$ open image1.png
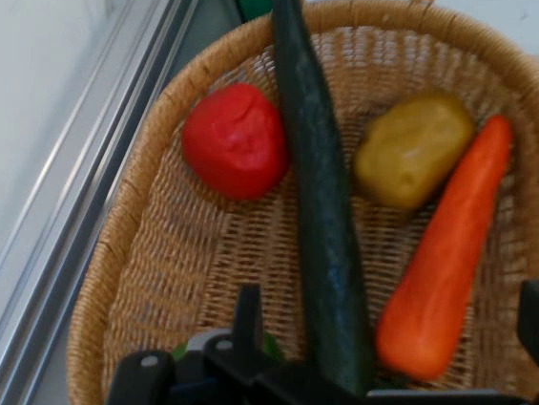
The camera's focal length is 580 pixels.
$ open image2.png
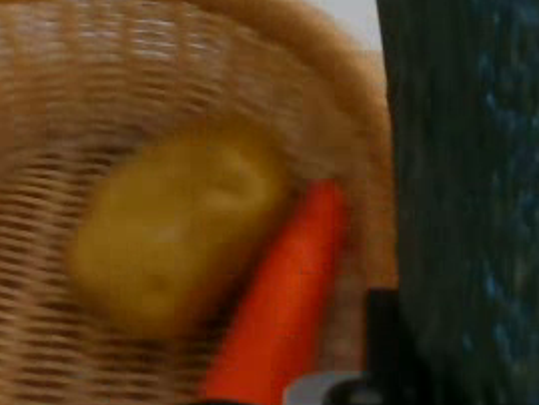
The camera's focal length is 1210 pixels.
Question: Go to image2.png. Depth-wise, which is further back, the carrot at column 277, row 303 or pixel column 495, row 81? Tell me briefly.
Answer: That's the carrot at column 277, row 303.

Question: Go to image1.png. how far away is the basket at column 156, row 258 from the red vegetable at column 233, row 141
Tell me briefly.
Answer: 9.2 cm

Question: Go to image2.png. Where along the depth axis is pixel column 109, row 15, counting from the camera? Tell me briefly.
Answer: Pixel column 109, row 15 sits about 46.1 cm away.

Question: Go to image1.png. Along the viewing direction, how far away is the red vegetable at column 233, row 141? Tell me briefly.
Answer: Roughly 36.6 cm from the viewpoint.

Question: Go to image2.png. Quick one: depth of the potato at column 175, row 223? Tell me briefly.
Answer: It's roughly 39.6 cm from the lens.

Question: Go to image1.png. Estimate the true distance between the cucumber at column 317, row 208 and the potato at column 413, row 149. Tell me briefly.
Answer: About 7.0 cm, straight-line.

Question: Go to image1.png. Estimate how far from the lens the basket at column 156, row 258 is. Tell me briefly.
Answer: Roughly 37.7 cm from the viewpoint.

